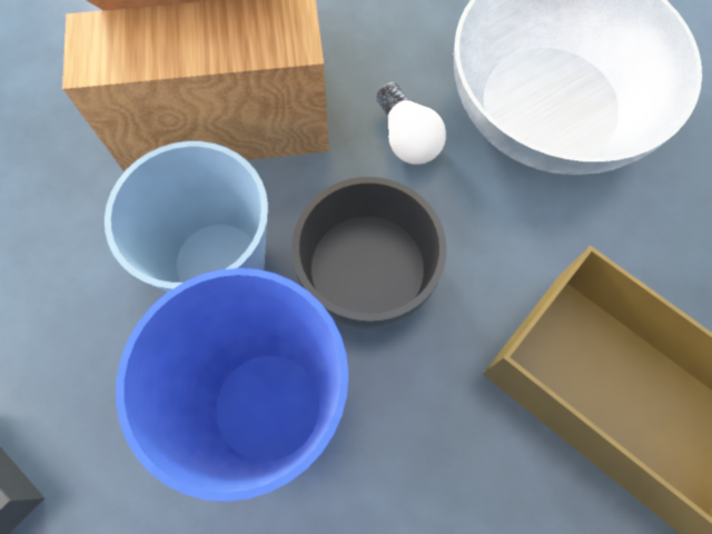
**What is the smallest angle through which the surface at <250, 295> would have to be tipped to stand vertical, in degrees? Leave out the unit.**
8

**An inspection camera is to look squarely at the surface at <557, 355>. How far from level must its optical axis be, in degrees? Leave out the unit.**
90

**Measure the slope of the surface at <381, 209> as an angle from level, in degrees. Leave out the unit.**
77

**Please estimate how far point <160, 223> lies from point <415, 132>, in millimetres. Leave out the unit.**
157

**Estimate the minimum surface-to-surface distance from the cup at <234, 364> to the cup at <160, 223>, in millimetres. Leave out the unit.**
11

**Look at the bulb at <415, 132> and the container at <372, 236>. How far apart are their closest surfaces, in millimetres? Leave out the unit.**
29

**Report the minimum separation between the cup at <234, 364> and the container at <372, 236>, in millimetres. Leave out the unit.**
21

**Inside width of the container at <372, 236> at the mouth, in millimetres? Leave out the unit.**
77

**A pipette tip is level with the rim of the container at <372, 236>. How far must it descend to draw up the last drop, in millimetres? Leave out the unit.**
36

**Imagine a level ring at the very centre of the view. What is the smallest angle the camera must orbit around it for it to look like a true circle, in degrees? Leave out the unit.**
20

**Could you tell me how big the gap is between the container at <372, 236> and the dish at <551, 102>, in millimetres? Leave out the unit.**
57

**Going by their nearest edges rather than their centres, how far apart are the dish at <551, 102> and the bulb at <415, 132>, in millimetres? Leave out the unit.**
15

